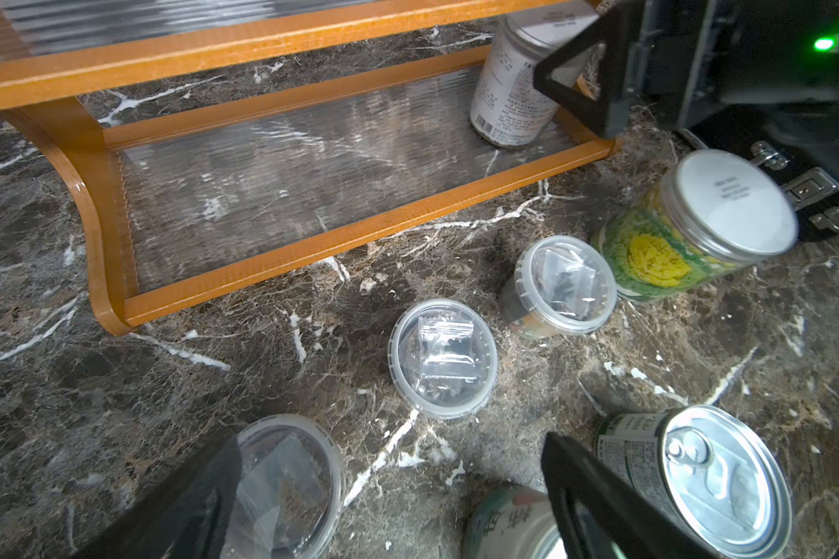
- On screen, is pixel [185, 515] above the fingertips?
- No.
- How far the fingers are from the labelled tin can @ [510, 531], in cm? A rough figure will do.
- Approximately 13 cm.
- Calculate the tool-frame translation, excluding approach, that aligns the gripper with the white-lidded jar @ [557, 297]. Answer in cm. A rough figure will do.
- Shift 12 cm to the right and 3 cm down.
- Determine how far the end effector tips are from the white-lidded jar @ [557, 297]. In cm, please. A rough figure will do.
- 18 cm from the fingertips.
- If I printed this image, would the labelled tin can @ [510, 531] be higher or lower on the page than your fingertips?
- The labelled tin can @ [510, 531] is lower in the image.
